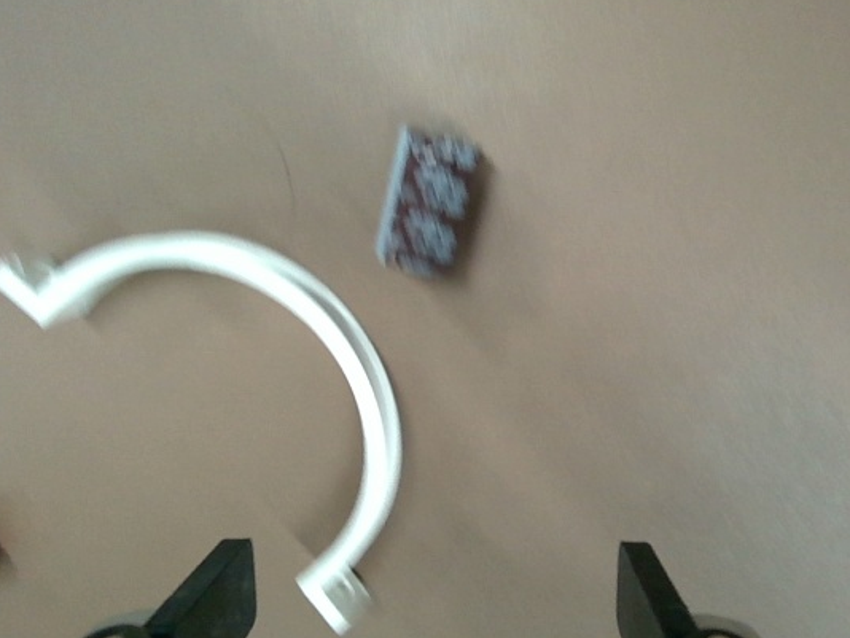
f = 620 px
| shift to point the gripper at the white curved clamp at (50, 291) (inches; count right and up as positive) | -6.1, 3.0 |
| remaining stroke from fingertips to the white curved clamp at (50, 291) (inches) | 3.2 |
